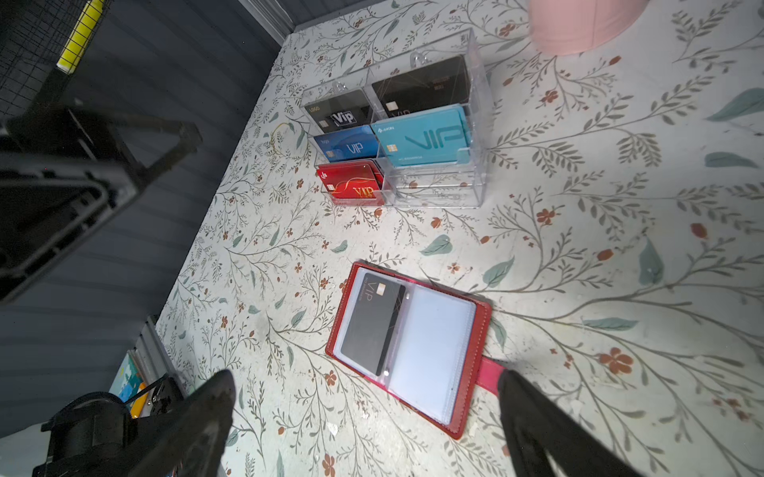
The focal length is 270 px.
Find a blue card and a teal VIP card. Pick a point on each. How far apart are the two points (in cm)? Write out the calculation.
Blue card: pixel (351, 143), depth ≈ 30.4 cm
Teal VIP card: pixel (420, 138), depth ≈ 25.6 cm
Gap across the image ≈ 6.9 cm
Depth gap = 30.4 - 25.6 = 4.8 cm
Straight-line distance = sqrt(gap across the image^2 + depth gap^2) = sqrt(6.9^2 + 4.8^2) = 8.4 cm
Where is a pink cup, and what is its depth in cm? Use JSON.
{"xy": [571, 25], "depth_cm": 23.3}
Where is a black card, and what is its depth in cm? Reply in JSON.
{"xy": [380, 297], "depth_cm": 28.5}
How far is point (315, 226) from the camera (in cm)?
39.0
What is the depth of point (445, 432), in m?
0.223
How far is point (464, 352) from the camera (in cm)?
22.4
